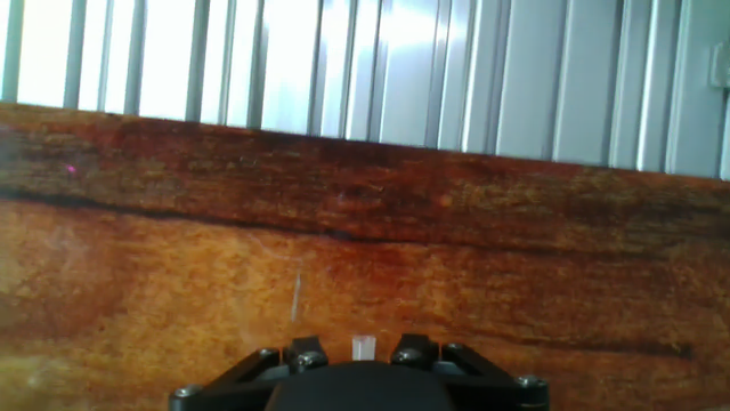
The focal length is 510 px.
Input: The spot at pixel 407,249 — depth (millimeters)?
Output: The spot at pixel 407,249 appears at a camera distance of 348 millimeters.
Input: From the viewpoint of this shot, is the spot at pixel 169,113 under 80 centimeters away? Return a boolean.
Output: true
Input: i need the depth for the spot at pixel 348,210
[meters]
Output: The spot at pixel 348,210 is at a depth of 0.346 meters.
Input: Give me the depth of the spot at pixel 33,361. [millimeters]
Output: Measured from the camera, the spot at pixel 33,361 is 341 millimeters away.
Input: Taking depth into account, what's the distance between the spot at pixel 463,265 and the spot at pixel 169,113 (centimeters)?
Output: The vector from the spot at pixel 463,265 to the spot at pixel 169,113 has a length of 22.1 centimeters.
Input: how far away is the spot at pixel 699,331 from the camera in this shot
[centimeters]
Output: The distance between the lens and the spot at pixel 699,331 is 35.4 centimeters.
